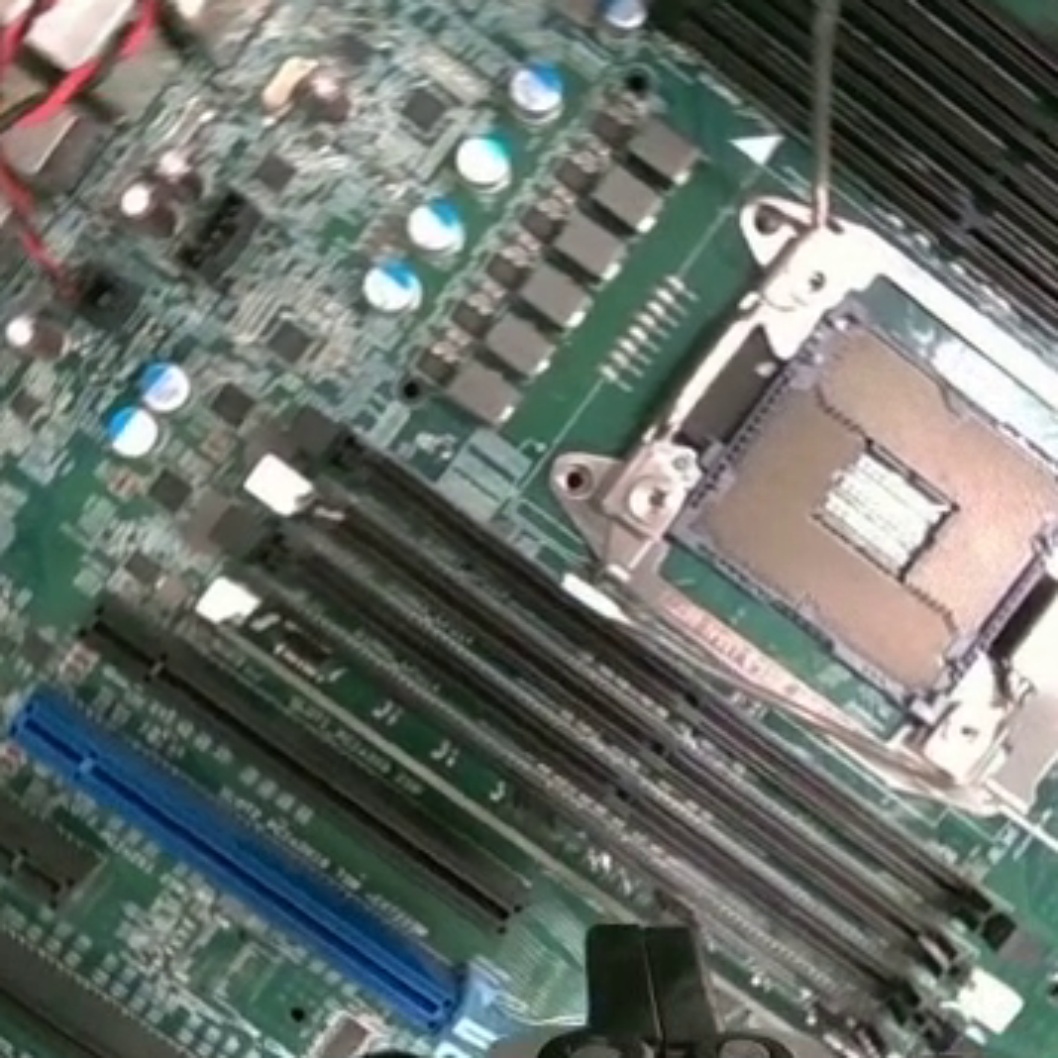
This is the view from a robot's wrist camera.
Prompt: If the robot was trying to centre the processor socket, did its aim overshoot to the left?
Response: Yes

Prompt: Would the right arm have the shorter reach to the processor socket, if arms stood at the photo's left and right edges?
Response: Yes

